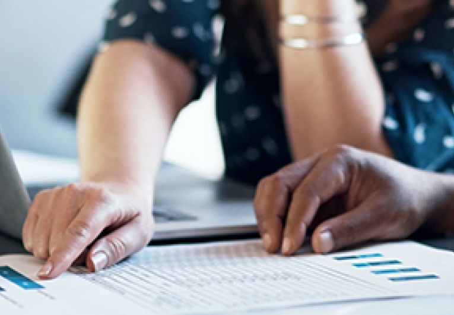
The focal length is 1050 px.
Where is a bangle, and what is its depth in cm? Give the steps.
Position in the image: (323, 42)
Edges: (279, 44), (364, 38)
Size in pixels = √((364 - 279)² + (44 - 38)²) = 85 px
Real size ≈ 6.5 cm
Distance = focal length × real size / size in pixels = 1050 × 6.5 / 85 = 80.3 cm
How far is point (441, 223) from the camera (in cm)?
69.9
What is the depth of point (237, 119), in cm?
95.6
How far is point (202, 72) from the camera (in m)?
0.91
